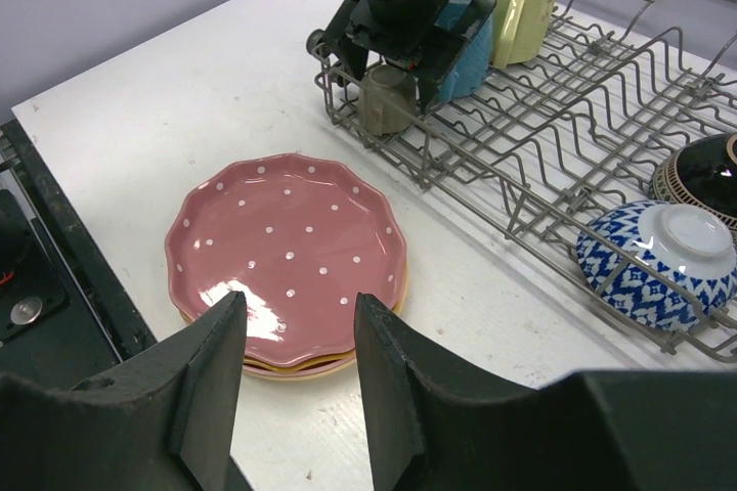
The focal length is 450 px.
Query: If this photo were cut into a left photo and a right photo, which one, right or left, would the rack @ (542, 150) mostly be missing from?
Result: Left
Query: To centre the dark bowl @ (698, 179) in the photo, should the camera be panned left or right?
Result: Right
